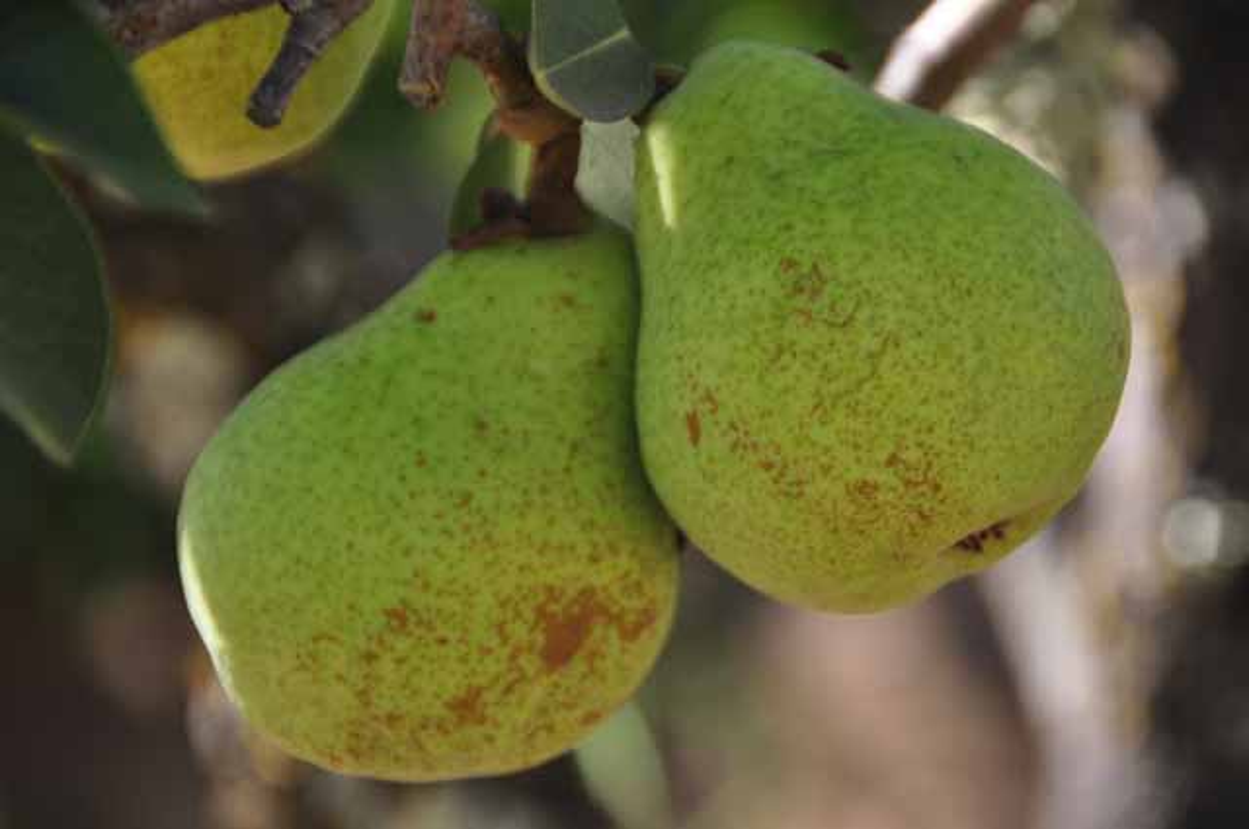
- width of the green pear near (859,332): 7 cm
- lens-to-green pear near (859,332) distance: 41 cm
